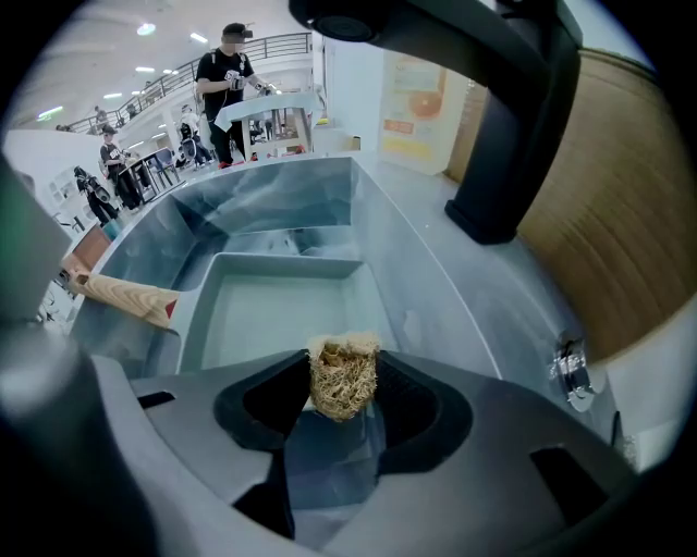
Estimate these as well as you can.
Question: Need depth of the scrubber at (342,376) from the camera. Reply in plain English.
Answer: That's 8.7 cm.

Question: What's the depth of the pan at (277,317) in this frame? Reply in plain English.
Answer: About 18.1 cm.

Question: Who's closer to the camera, the surface at (418,174) or the surface at (315,196)? Reply in plain English.
Answer: Should be the surface at (418,174).

Question: If I'm looking through this camera, how far away is the surface at (254,331)? Reply in plain English.
Answer: Around 16.3 cm.

Question: Straight-line distance, the surface at (315,196) to the surface at (332,246)? Reply in plain English.
Answer: Approximately 9.6 cm.

Question: From the camera's point of view, is the surface at (332,246) or the surface at (343,376) farther away? Reply in plain English.
Answer: the surface at (332,246)

Question: How far do you reckon the scrubber at (342,376) is from the pan at (277,317)? Reply in plain English.
Answer: Around 12.3 cm, point to point.

